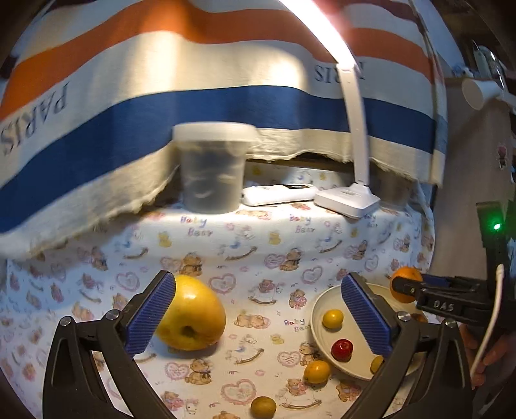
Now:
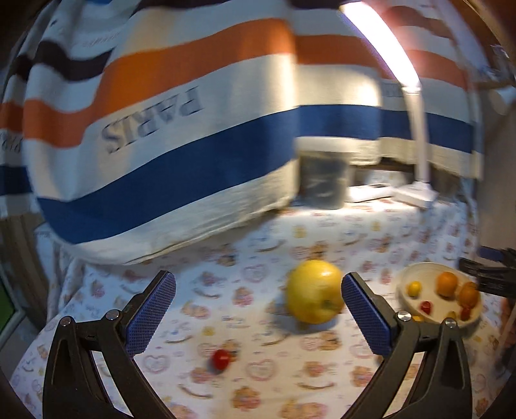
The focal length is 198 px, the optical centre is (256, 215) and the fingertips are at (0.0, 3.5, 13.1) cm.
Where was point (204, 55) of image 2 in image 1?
[84, 47]
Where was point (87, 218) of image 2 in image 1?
out of view
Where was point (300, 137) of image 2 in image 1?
[174, 126]
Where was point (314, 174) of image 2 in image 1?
[190, 169]
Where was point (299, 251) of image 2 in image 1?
[167, 262]
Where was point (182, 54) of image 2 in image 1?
[70, 50]
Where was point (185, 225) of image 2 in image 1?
[49, 226]
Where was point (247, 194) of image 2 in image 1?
[93, 194]
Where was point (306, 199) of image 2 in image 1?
[184, 201]
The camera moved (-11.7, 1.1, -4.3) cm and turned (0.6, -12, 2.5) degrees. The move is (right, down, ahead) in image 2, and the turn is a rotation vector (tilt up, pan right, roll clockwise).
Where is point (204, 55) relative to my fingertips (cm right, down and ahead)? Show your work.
Match in image 1: (84, 47)
Lens distortion: too large to triangulate
Depth by eye: about 17.1 cm
Right of the camera: about -6.2 cm
Down from the camera: about -18.8 cm
Offset = (right, down, depth) - fingertips = (-6.2, -18.8, 17.1) - (0.0, 3.5, 13.1) = (-6.2, -22.3, 4.0) cm
Is that point where the fingertips would close? no
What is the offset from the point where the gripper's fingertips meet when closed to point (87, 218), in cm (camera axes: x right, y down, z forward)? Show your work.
Match in image 1: out of view, so can't triangulate
Depth by eye: about 18.1 cm
Right of the camera: about -21.2 cm
Down from the camera: about 0.3 cm
Offset = (right, down, depth) - fingertips = (-21.2, 0.3, 18.1) - (0.0, 3.5, 13.1) = (-21.2, -3.2, 5.0) cm
Is that point where the fingertips would close? no
